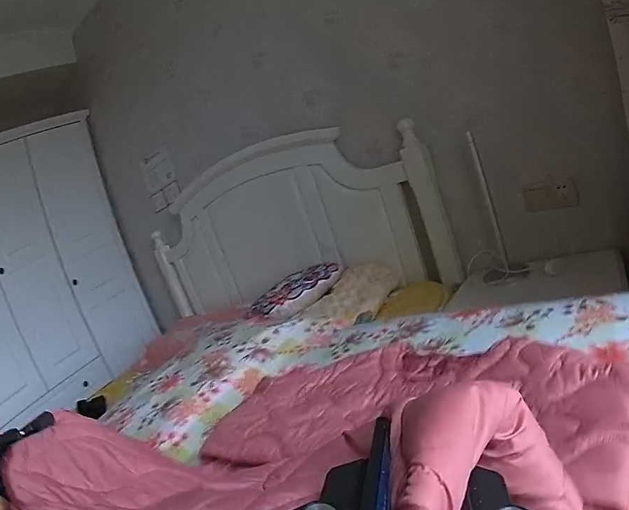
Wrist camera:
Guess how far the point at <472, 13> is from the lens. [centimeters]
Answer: 115.8 centimeters
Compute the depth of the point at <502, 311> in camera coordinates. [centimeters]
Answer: 66.7 centimeters
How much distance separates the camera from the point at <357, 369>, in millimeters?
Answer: 549 millimeters
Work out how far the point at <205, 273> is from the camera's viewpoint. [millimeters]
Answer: 2144 millimeters
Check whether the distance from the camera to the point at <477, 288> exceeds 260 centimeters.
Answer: nope
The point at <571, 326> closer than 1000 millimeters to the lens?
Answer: yep
